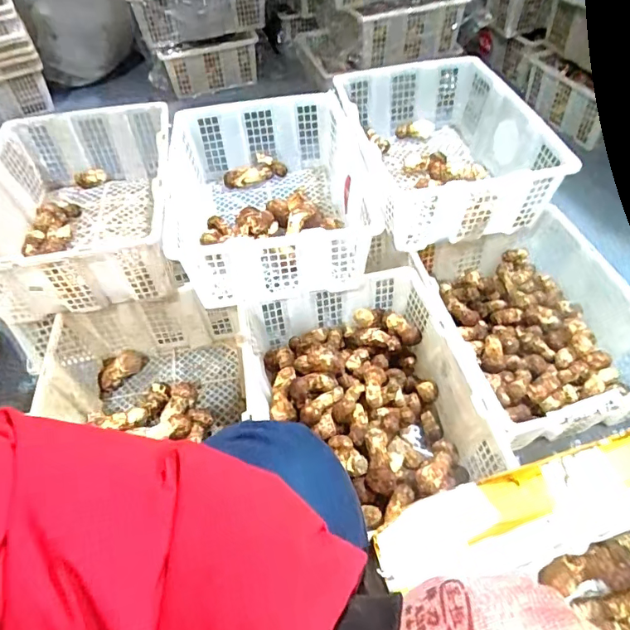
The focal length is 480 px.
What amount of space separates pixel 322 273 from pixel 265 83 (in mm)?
1189

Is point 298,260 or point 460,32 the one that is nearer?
point 298,260

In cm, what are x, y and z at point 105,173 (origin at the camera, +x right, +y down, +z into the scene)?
(-49.4, -33.4, 113.0)

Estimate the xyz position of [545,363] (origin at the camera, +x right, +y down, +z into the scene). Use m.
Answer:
(0.432, 0.091, 0.896)

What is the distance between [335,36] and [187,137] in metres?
0.822

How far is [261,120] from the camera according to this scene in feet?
3.502

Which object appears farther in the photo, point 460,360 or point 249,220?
point 249,220

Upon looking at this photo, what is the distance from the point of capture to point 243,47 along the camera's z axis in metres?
1.595

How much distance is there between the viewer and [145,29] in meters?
1.639

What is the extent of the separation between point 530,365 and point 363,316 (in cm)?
32.5

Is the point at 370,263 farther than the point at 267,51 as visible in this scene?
No

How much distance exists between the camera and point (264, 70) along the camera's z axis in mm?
1693

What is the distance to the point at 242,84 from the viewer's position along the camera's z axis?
5.766ft

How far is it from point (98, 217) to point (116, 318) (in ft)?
0.782

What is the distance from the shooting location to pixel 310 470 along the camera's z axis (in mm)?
345

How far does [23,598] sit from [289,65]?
1.774 m

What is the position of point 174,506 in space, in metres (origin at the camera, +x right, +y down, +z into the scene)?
(-0.076, 0.104, 0.260)

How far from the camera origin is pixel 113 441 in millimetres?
303

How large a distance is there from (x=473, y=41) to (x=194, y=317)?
4.153 feet

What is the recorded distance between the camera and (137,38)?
5.415 feet

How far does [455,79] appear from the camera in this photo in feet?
3.782

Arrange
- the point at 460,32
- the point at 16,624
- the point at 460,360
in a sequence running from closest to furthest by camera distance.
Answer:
the point at 16,624
the point at 460,360
the point at 460,32

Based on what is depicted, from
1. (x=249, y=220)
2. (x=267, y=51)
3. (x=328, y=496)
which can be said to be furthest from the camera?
(x=267, y=51)
